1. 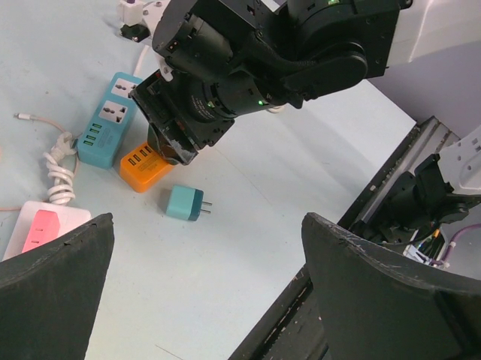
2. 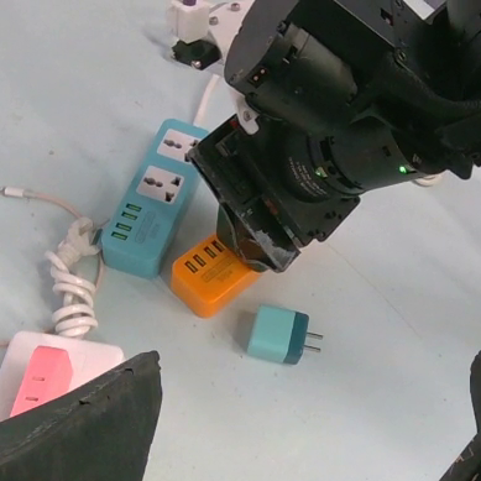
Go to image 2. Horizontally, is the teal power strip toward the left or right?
Left

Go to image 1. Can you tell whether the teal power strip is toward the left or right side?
Left

